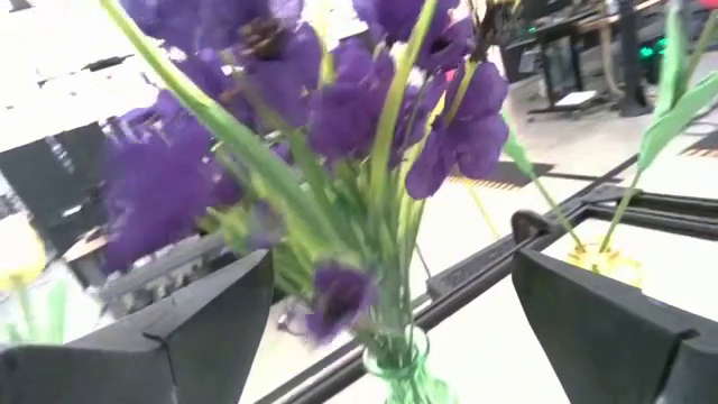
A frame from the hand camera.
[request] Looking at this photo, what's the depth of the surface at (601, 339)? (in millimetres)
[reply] The camera is 72 millimetres from the surface at (601, 339).
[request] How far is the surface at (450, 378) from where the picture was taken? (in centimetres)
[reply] 38.9 centimetres, roughly.
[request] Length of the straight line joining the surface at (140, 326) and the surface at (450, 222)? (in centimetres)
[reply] 280.0 centimetres
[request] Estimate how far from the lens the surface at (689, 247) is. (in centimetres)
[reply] Somewhere near 44.5 centimetres.
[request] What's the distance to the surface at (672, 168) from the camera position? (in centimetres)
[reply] 232.2 centimetres from the camera.
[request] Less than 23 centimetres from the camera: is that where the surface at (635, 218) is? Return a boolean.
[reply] false
